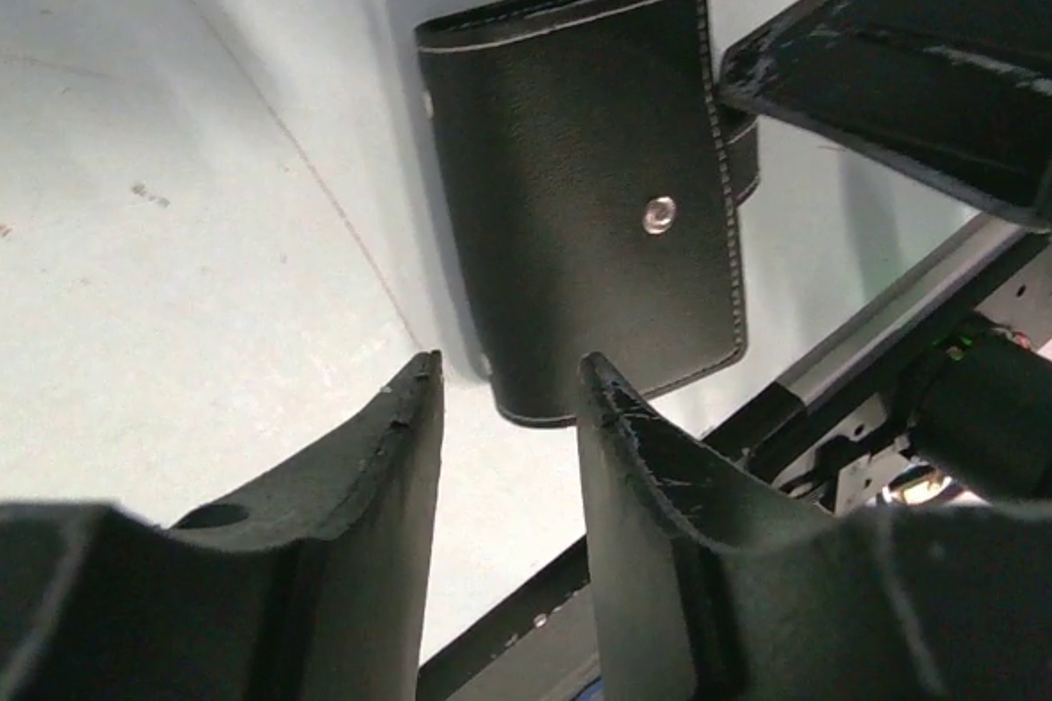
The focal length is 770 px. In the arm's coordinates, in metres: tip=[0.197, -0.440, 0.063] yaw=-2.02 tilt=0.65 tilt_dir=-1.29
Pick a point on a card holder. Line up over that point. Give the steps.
Card holder: at (583, 202)
Going straight down, the gripper lands at: (404, 270)
Gap right in the picture ≈ 0.038 m
Gap up in the picture ≈ 0.018 m
Picture right, in the arm's axes = (cos(yaw), sin(yaw)) = (cos(-2.02), sin(-2.02)) = (-0.434, -0.901)
Picture up, in the arm's axes = (-sin(yaw), cos(yaw)) = (0.901, -0.434)
Move = gap right × picture right + gap up × picture up = 0.038 × (-0.434, -0.901) + 0.018 × (0.901, -0.434) = (0.000, -0.042) m
Goal = tip + move = (0.197, -0.440) + (0.000, -0.042) = (0.197, -0.482) m
Length of the move = √(0.000² + (-0.042)²) = 0.042 m
Lined up already (within 0.02 m)? 0.042 ≥ 0.02, so no
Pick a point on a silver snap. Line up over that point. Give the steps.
Silver snap: at (660, 214)
Going straight down, the gripper lands at: (404, 270)
Gap right in the picture ≈ 0.059 m
Gap up in the picture ≈ 0.012 m
Picture right, in the arm's axes = (cos(yaw), sin(yaw)) = (cos(-2.02), sin(-2.02)) = (-0.434, -0.901)
Picture up, in the arm's axes = (-sin(yaw), cos(yaw)) = (0.901, -0.434)
Move = gap right × picture right + gap up × picture up = 0.059 × (-0.434, -0.901) + 0.012 × (0.901, -0.434) = (-0.015, -0.058) m
Goal = tip + move = (0.197, -0.440) + (-0.015, -0.058) = (0.182, -0.498) m
Length of the move = √((-0.015)² + (-0.058)²) = 0.060 m
Lined up already (within 0.02 m)? 0.060 ≥ 0.02, so no
